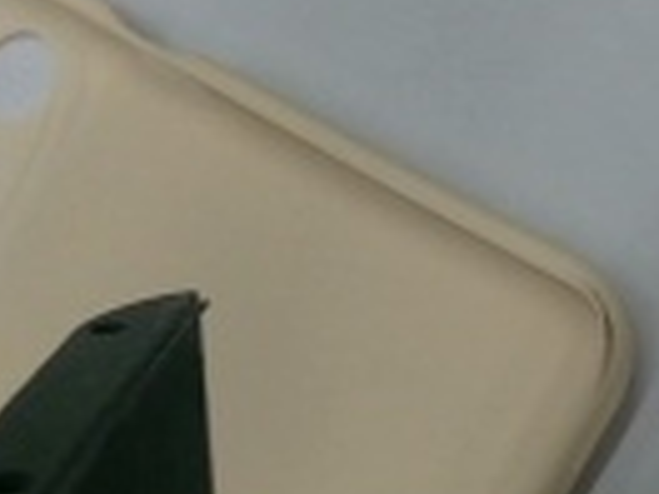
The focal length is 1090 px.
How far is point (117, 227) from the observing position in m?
0.199

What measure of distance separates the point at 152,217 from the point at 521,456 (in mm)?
79

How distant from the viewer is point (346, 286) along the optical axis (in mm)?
180

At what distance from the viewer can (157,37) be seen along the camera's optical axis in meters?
0.206

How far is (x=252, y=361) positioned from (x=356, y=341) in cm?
1.9

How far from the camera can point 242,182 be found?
191 mm

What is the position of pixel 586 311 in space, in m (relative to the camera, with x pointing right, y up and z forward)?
(0.040, -0.010, 0.164)

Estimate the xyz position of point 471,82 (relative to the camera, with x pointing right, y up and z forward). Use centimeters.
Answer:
(2.4, 2.7, 17.9)

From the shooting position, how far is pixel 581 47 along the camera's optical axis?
174mm

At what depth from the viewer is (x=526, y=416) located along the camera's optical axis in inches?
6.45

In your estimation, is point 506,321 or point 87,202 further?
point 87,202

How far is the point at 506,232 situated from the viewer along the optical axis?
0.169 m

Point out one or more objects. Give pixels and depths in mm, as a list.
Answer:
- phone case (327, 371): 178 mm

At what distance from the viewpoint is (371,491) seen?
17.1 centimetres

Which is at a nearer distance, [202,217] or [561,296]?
[561,296]

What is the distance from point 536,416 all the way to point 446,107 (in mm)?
53

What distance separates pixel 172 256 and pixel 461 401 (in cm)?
5.8

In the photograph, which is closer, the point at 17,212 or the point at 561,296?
the point at 561,296
